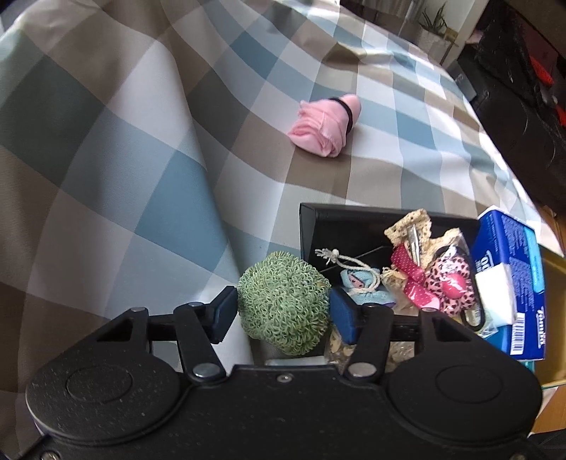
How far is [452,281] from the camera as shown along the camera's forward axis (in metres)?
0.133

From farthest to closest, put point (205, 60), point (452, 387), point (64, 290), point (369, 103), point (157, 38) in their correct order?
point (369, 103) > point (205, 60) > point (157, 38) > point (64, 290) > point (452, 387)

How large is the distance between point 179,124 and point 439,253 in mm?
187

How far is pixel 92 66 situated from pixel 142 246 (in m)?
0.129

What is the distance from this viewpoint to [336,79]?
0.342 meters

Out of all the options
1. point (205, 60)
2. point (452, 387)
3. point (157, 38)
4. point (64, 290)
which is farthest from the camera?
point (205, 60)

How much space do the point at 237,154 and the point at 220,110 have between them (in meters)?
0.046

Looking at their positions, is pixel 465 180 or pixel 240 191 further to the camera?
pixel 465 180

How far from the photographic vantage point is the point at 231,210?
0.215 metres

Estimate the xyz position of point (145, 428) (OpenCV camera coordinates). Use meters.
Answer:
(-0.029, 0.041, 0.038)

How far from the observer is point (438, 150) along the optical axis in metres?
0.310

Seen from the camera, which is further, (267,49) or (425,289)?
(267,49)

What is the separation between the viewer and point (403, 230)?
0.574 feet

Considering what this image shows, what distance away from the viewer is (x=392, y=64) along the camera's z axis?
0.390 metres

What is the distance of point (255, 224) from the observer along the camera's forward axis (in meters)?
0.224

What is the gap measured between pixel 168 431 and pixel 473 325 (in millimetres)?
163

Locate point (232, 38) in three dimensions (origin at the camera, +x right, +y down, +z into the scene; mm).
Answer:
(-63, -229, 248)

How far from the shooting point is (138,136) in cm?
14.5

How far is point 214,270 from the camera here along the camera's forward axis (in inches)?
7.02

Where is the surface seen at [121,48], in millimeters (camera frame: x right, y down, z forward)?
(-114, -127, 123)

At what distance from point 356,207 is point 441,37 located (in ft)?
3.419

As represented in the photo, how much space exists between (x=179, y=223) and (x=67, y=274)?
0.273 ft

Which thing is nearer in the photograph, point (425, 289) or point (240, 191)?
point (425, 289)
